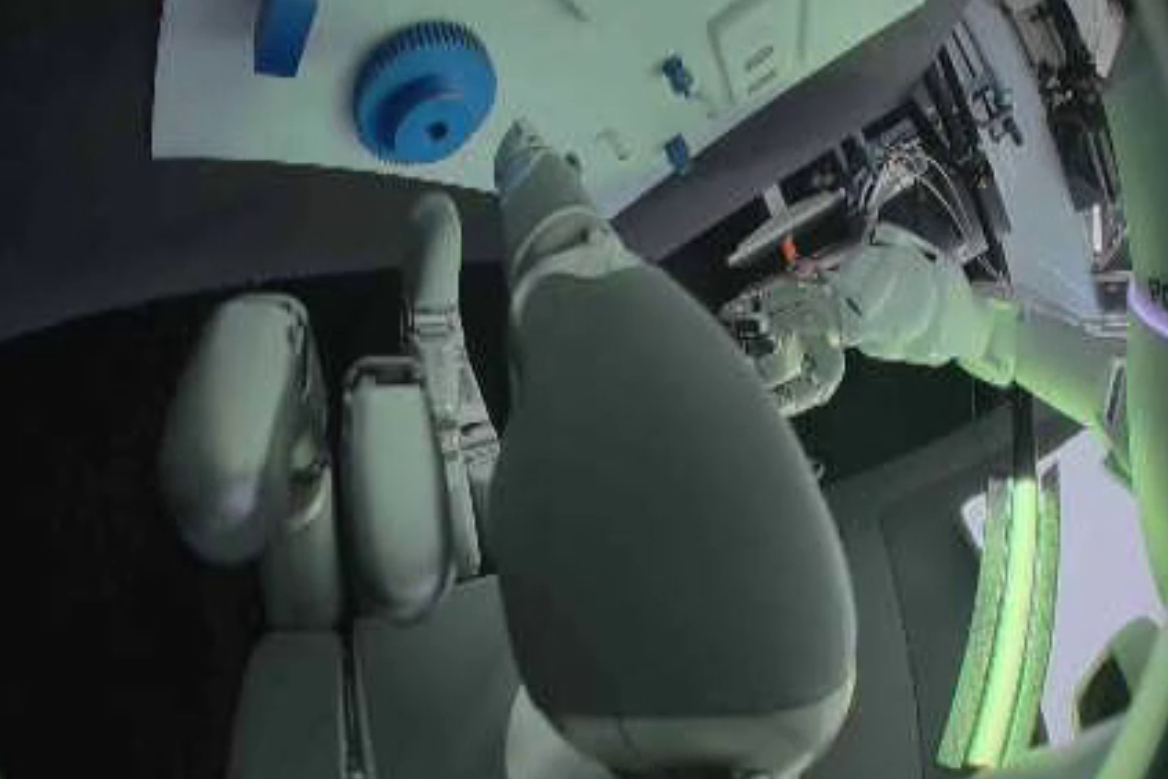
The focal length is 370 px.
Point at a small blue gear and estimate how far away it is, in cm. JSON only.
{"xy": [426, 89], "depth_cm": 12.0}
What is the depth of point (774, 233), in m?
1.423
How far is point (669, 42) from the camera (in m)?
0.173
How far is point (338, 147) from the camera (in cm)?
14.5
